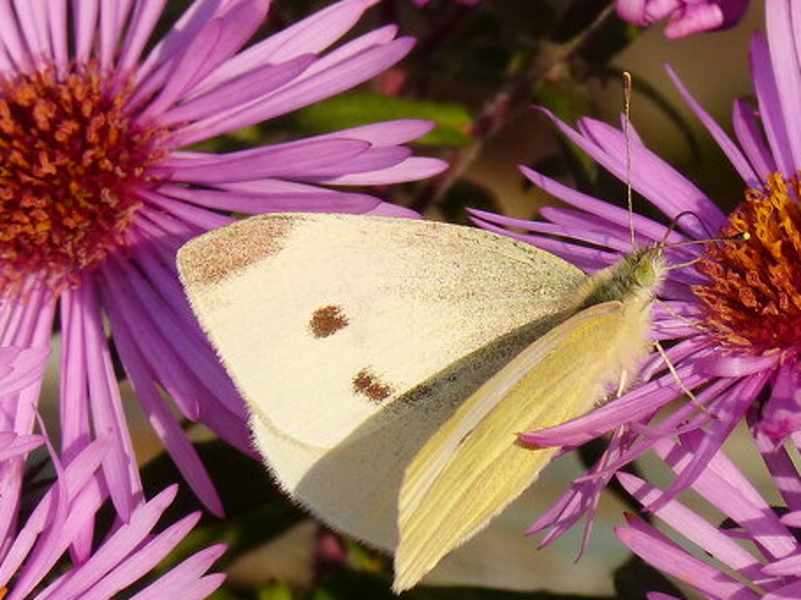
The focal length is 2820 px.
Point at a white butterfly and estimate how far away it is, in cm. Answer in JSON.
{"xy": [409, 363], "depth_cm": 17.6}
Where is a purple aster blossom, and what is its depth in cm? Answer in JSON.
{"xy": [81, 94], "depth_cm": 19.0}
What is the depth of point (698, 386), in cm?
17.3
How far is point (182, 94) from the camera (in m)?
0.184
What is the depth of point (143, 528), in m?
0.166
